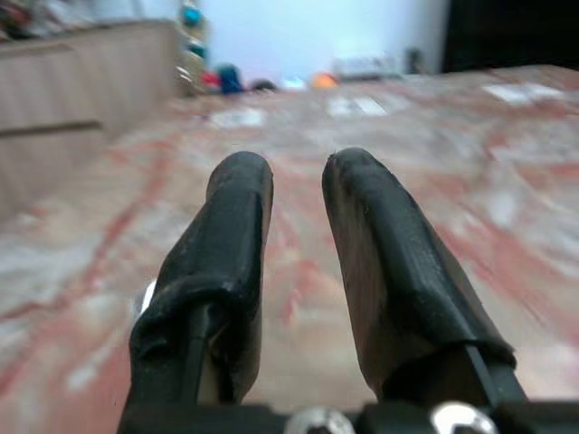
Camera-to-spot at pixel (509, 202) range (cm)? Tell me briefly.
I'd say 32.6 centimetres.
Camera-to-spot at pixel (309, 244) range (cm)? Tell me briefly.
I'd say 30.2 centimetres.
Camera-to-spot at pixel (393, 151) range (cm)? Tell me briefly.
I'd say 45.2 centimetres.
Camera-to-spot at pixel (140, 236) range (cm)? Tell me briefly.
I'd say 34.4 centimetres.
